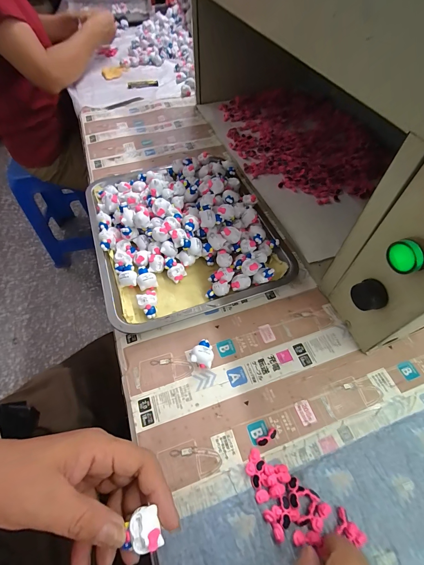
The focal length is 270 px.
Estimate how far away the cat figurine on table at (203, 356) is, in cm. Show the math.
Opposite edges: (202, 339), (202, 368)
Real span: about 3.4 cm
Span in the image = 368 - 339 = 29 px
Distance = focal length * real span / span in the image = 270 * 3.4 / 29 = 31.7 cm
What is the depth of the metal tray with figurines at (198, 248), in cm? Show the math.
Opposite edges: (106, 311), (296, 259)
Real span: about 30.0 cm
Span in the image = sqrt((296 - 106)^2 + (311 - 259)^2) = 197 px
Distance = focal length * real span / span in the image = 270 * 30.0 / 197 = 41.1 cm
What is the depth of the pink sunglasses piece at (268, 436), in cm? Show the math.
Opposite edges: (257, 445), (276, 430)
Real span: about 2.5 cm
Span in the image = sqrt((276 - 257)^2 + (445 - 430)^2) = 24 px
Distance = focal length * real span / span in the image = 270 * 2.5 / 24 = 28.1 cm
